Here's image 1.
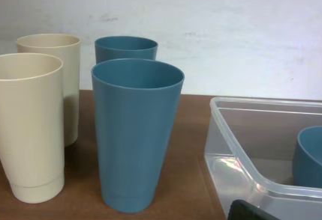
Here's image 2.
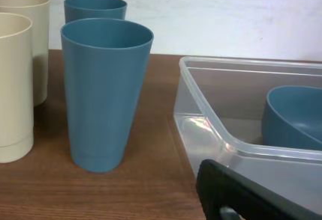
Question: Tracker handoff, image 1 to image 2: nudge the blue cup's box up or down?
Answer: Up

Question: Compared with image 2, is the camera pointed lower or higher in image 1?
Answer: Higher

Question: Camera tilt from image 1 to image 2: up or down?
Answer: Down

